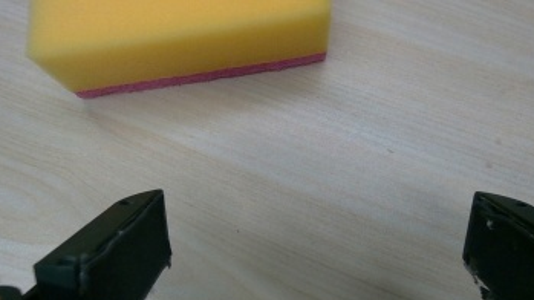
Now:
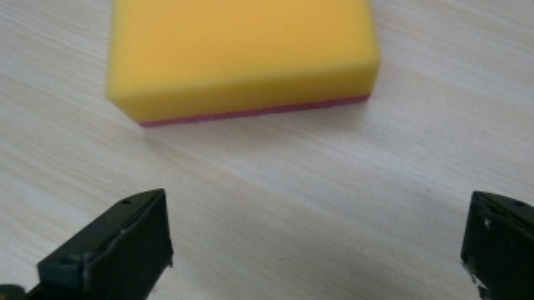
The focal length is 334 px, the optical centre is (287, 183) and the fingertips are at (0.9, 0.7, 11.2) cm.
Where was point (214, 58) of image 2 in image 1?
[151, 11]
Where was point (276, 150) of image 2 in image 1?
[229, 117]
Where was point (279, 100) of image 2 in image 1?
[228, 61]
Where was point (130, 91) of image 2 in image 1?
[58, 49]
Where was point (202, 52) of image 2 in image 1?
[138, 5]
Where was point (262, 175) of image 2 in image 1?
[215, 143]
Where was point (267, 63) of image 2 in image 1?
[209, 14]
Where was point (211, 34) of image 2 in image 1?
out of view
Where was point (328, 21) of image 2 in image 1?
out of view
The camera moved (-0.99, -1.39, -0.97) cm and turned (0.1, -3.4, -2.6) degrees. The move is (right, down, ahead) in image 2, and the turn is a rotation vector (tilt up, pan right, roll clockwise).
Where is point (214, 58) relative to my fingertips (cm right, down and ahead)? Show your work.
Same point in image 1: (151, 11)
Lens distortion: small
With the camera's turn undone = (151, 11) rotated by (-0.1, 3.4, 2.6) degrees = (181, 10)
Shift in y = 10 − 58 = -48 px
Pixels from centre = 10 − 183 = -173 px
Depth = (focal length × move down − pixels from centre × move ahead) / shift = (334 × (-1.39) − (-173) × (-0.97)) / (-48) = (-464.26 − 167.81) / (-48) = -632.07 / (-48) = 13.2 cm
Right of the camera = (x − centre x) × depth / focal length = (214 − 287) × 13.2 / 334 = -2.9 cm
Down from the camera = (y − centre y) × depth / focal length = (58 − 183) × 13.2 / 334 = -4.9 cm
From the fingertips = (right, down, depth) − fingertips = (-2.9, -4.9, 13.2) − (0.9, 0.7, 11.2) = (-3.8, -5.6, 2.0) cm
Between the fingers? no
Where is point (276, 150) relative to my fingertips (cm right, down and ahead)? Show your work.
Same point in image 1: (229, 117)
Lens distortion: small
With the camera's turn undone = (229, 117) rotated by (-0.1, 3.4, 2.6) degrees = (252, 116)
Shift in y = 116 − 150 = -34 px
Pixels from centre = 116 − 183 = -67 px
Depth = (focal length × move down − pixels from centre × move ahead) / shift = (334 × (-1.39) − (-67) × (-0.97)) / (-34) = (-464.26 − 64.99) / (-34) = -529.25 / (-34) = 15.6 cm
Right of the camera = (x − centre x) × depth / focal length = (276 − 287) × 15.6 / 334 = -0.5 cm
Down from the camera = (y − centre y) × depth / focal length = (150 − 183) × 15.6 / 334 = -1.5 cm
From the fingertips = (right, down, depth) − fingertips = (-0.5, -1.5, 15.6) − (0.9, 0.7, 11.2) = (-1.4, -2.2, 4.4) cm
Between the fingers? no
